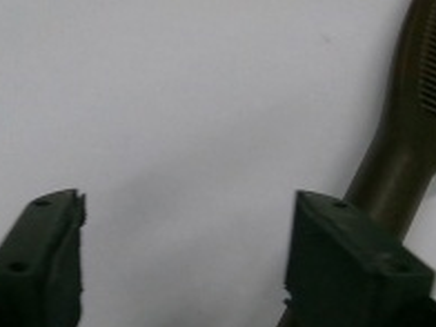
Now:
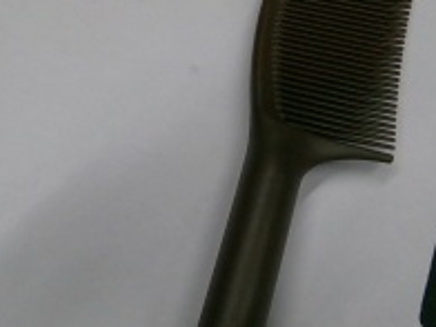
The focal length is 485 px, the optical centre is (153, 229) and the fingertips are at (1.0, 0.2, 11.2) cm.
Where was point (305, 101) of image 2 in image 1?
out of view
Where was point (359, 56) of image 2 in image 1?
out of view
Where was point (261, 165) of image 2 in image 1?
[393, 148]
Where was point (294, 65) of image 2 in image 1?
out of view
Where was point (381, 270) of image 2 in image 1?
out of view
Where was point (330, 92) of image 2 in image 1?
out of view
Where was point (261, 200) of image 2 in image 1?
[391, 182]
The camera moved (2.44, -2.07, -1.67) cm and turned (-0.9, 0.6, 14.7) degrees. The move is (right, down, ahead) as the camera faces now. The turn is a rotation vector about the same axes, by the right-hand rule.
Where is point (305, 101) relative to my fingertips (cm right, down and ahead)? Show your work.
Same point in image 1: out of view, so can't triangulate
Depth ≈ 16.1 cm
Right of the camera = (x − centre x) × depth / focal length = (305 − 153) × 16.1 / 485 = 5.0 cm
Down from the camera = (y − centre y) × depth / focal length = (101 − 229) × 16.1 / 485 = -4.2 cm
Offset = (right, down, depth) − fingertips = (5.0, -4.2, 16.1) − (1.0, 0.2, 11.2) = (4.0, -4.4, 4.9) cm
Would the fingertips close on that exact spot? no
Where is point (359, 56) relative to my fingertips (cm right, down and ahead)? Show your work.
Same point in image 1: out of view, so can't triangulate
Depth ≈ 16.8 cm
Right of the camera = (x − centre x) × depth / focal length = (359 − 153) × 16.8 / 485 = 7.1 cm
Down from the camera = (y − centre y) × depth / focal length = (56 − 229) × 16.8 / 485 = -6.0 cm
Offset = (right, down, depth) − fingertips = (7.1, -6.0, 16.8) − (1.0, 0.2, 11.2) = (6.1, -6.2, 5.6) cm
Would the fingertips close on that exact spot? no
